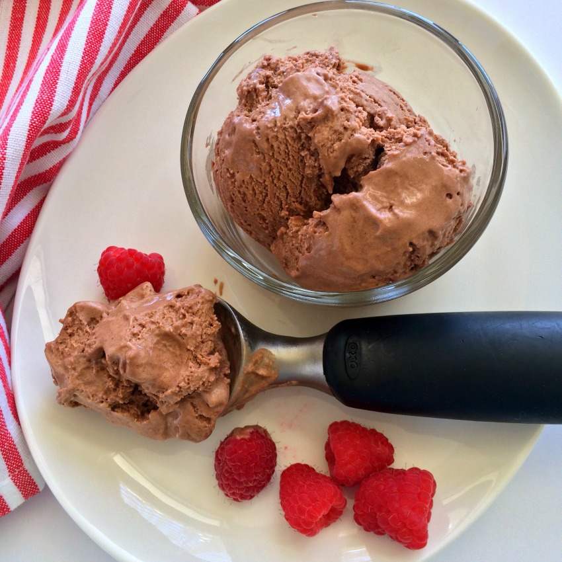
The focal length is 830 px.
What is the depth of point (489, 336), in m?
0.215
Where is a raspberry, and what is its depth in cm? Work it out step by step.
Pixel: (397, 504)
Edges: (356, 491), (430, 516)
Apparent span = √((430 - 356)² + (516 - 491)²) = 78 px
True span ≈ 2.1 cm
Depth = focal length · true span / apparent span = 830 · 2.1 / 78 = 22.3 cm
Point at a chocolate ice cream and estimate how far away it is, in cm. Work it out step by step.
Pixel: (338, 173)
Edges: (239, 100), (439, 250)
Apparent span = √((439 - 239)² + (250 - 100)²) = 250 px
True span ≈ 6.3 cm
Depth = focal length · true span / apparent span = 830 · 6.3 / 250 = 20.9 cm
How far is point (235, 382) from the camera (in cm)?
23.2
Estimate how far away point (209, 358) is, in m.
0.224
